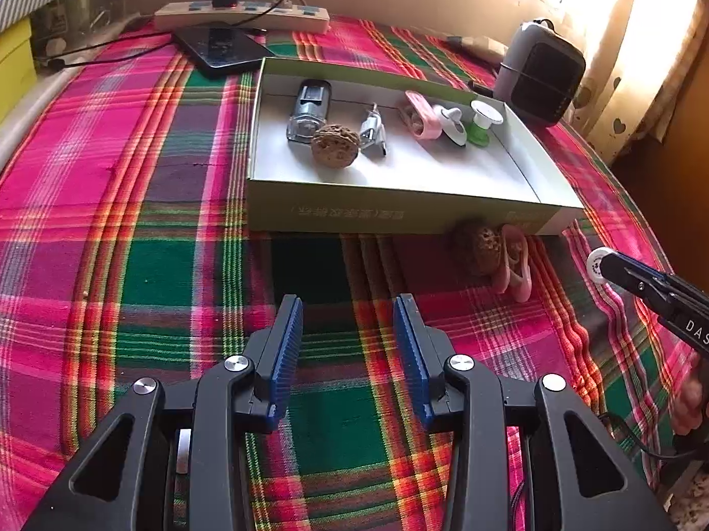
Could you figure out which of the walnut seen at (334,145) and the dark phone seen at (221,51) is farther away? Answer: dark phone
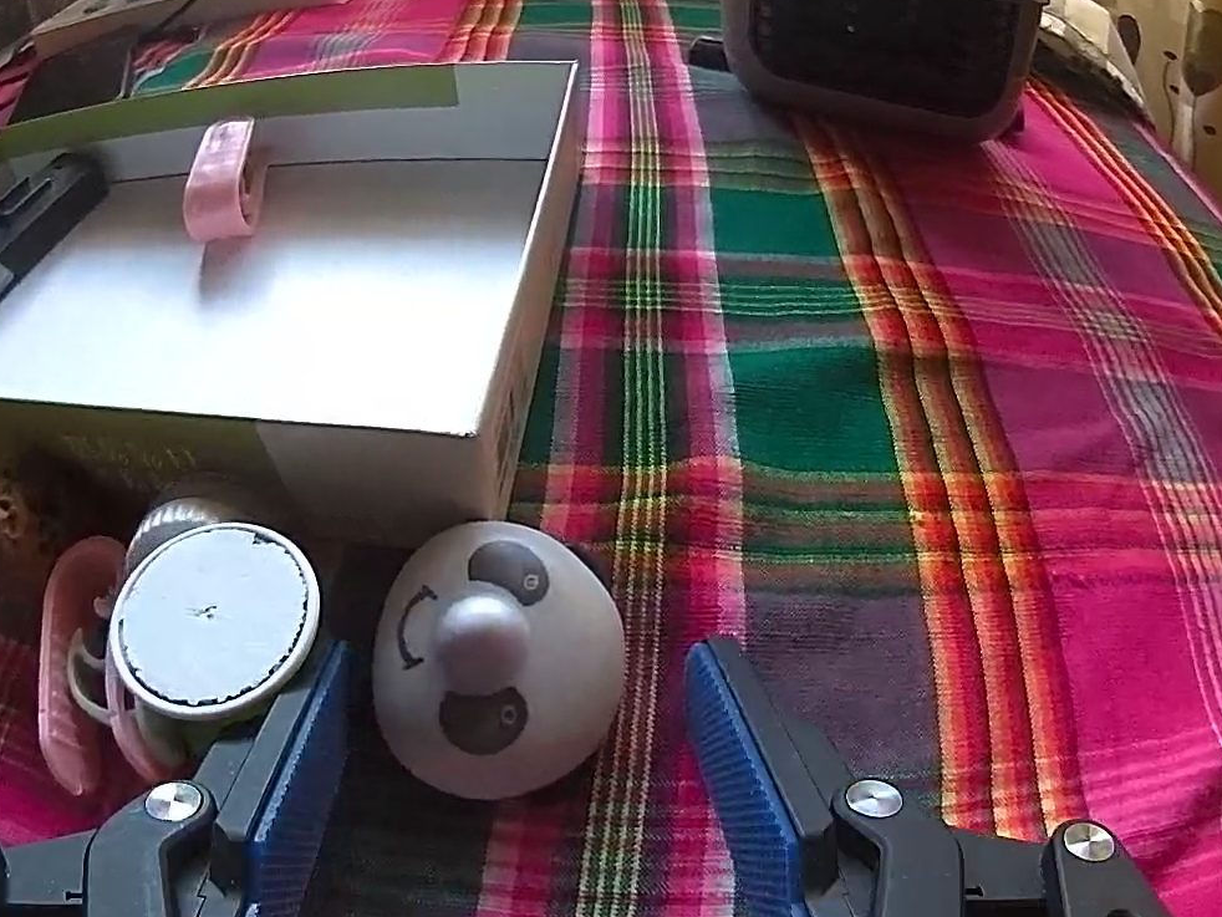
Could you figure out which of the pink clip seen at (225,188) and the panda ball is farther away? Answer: pink clip
